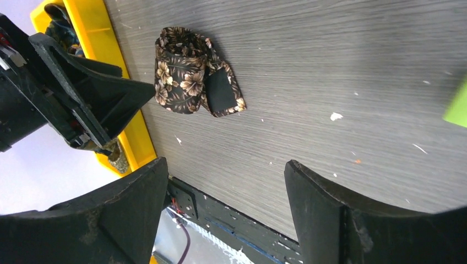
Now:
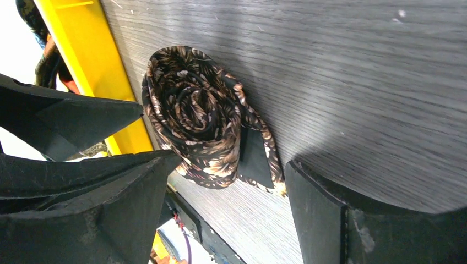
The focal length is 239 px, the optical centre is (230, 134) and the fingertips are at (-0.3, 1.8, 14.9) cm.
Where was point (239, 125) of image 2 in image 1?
[206, 59]
